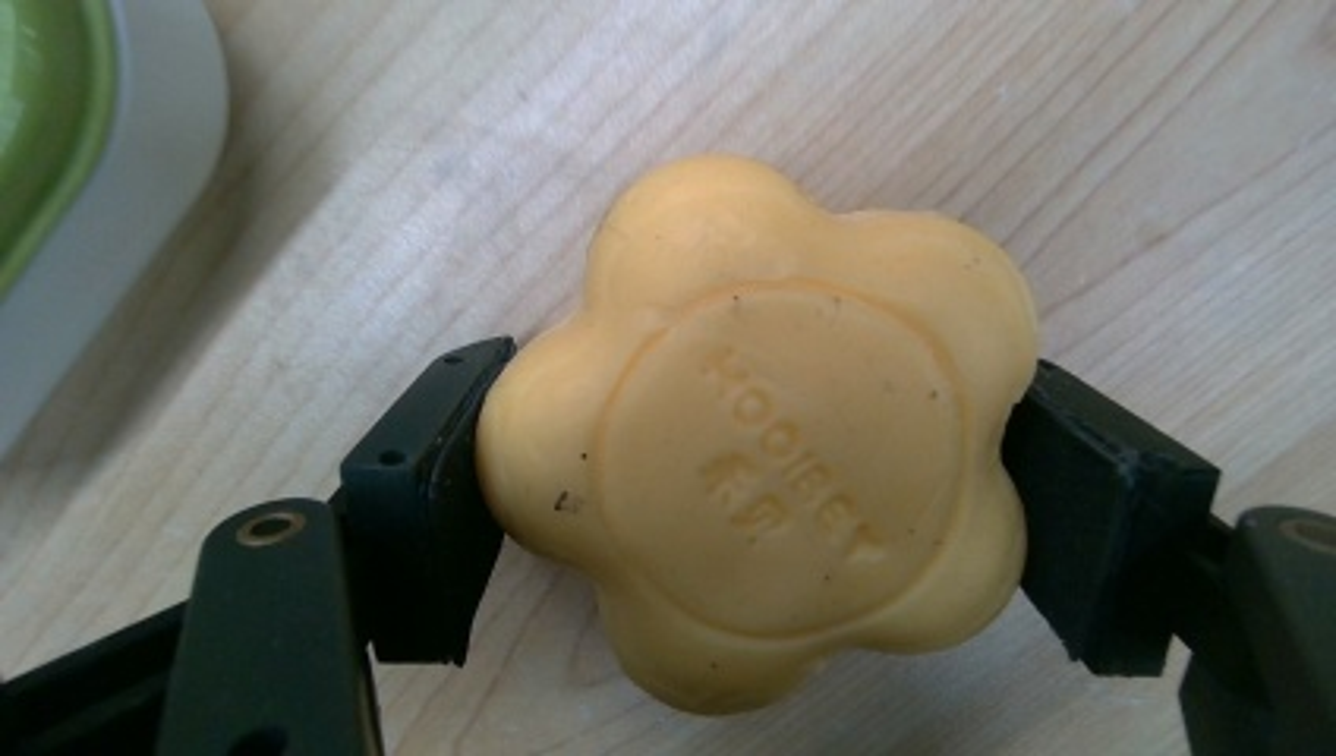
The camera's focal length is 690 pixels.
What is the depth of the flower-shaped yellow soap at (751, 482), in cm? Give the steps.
Actual size ~ 5.7 cm
Edges: (737, 706), (771, 172)
Apparent size = sqrt((771 - 737)**2 + (706 - 172)**2) = 535 px
Distance = focal length * actual size / apparent size = 690 * 5.7 / 535 = 7.4 cm
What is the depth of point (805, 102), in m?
0.097
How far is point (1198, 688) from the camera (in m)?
0.066
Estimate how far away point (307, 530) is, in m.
0.067
